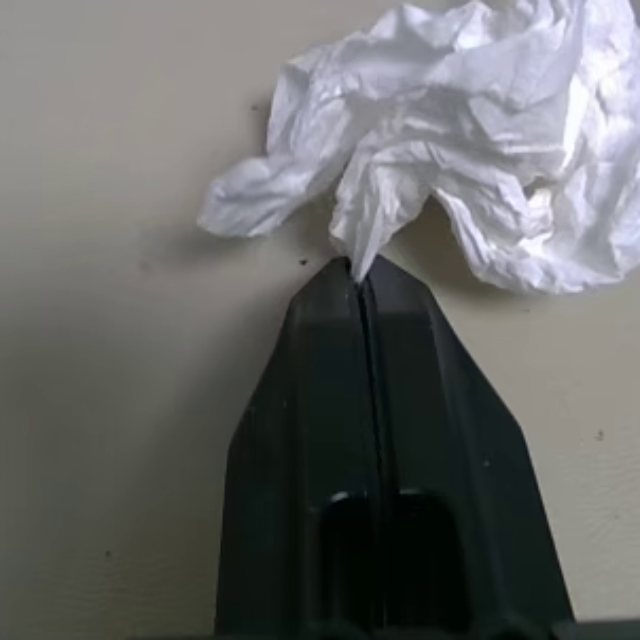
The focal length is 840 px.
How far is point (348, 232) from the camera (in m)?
0.122
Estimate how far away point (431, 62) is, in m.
0.115
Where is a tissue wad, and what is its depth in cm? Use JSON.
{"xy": [513, 151], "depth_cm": 11.3}
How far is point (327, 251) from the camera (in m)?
0.130
